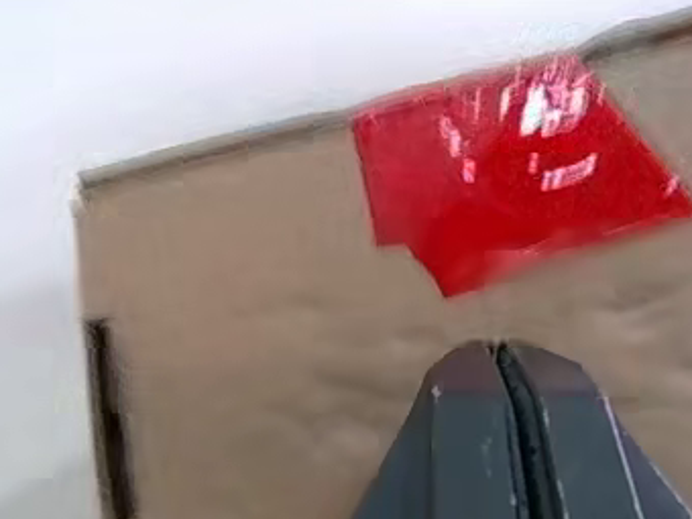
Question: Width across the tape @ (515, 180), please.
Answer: Approx. 1.8 inches.

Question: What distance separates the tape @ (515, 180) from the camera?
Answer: Approx. 5.0 inches.

